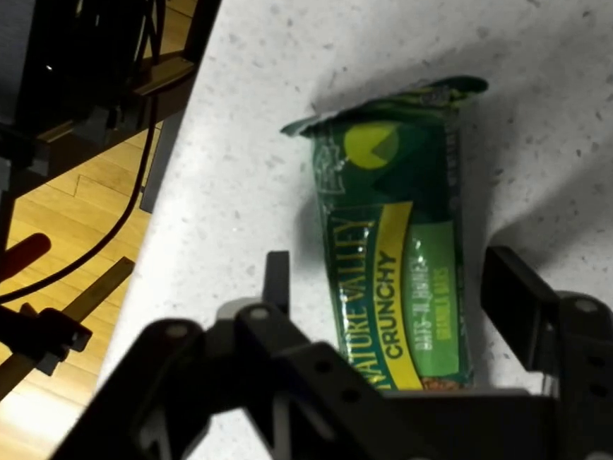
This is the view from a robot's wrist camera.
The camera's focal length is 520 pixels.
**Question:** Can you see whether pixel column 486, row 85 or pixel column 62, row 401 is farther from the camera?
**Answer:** pixel column 62, row 401

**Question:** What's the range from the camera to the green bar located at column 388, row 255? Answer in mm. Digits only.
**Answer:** 152

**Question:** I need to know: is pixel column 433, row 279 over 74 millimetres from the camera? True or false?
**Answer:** true

